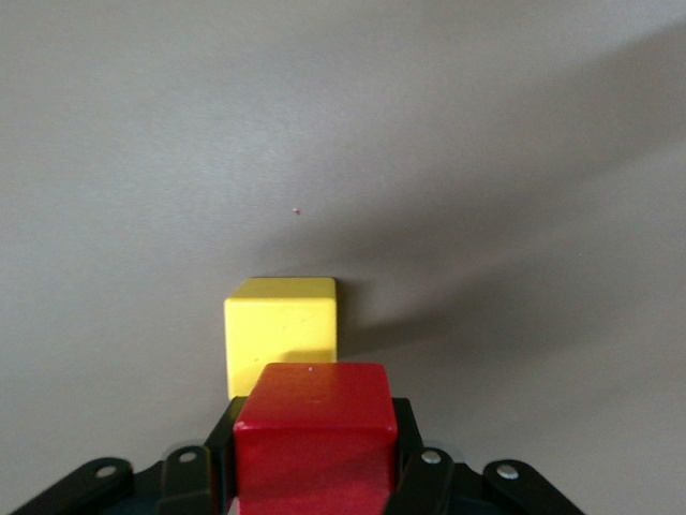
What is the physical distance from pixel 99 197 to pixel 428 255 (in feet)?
0.60

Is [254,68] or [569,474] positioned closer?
[254,68]

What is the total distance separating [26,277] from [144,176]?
8.8 cm

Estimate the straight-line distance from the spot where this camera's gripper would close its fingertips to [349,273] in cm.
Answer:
9.3

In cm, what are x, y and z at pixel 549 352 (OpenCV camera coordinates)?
(12.4, 5.5, 25.2)

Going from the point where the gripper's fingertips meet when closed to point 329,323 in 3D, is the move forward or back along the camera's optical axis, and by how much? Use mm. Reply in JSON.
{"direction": "forward", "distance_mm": 35}

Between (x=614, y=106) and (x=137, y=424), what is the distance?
32.9cm

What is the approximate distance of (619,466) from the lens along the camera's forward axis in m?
0.27

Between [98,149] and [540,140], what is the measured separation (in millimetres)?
240

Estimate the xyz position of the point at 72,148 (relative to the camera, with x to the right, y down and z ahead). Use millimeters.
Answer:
(-145, -60, 219)

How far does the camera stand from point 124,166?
22.1cm

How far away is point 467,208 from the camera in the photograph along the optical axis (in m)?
0.23

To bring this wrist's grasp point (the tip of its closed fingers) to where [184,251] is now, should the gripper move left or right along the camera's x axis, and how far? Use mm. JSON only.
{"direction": "left", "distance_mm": 80}

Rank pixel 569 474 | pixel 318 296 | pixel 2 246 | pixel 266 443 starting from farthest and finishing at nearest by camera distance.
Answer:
1. pixel 569 474
2. pixel 2 246
3. pixel 318 296
4. pixel 266 443

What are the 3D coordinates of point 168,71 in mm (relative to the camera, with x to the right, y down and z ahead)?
(-92, -99, 214)

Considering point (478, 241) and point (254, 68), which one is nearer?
point (254, 68)

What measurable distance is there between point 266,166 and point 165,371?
0.13m

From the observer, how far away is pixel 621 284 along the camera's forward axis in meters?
0.25

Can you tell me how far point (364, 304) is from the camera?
0.791 ft

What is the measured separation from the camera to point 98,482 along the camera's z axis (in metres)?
0.10

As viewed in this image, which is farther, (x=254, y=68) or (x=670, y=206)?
(x=670, y=206)

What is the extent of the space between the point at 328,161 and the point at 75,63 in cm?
13.8

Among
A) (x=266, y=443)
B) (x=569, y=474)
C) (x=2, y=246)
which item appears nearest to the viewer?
(x=266, y=443)

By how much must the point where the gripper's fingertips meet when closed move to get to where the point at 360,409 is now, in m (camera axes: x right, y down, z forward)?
(0.015, -0.015, -0.030)

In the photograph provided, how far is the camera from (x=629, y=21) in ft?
0.72

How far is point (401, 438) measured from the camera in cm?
12.8

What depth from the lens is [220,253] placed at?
0.761ft
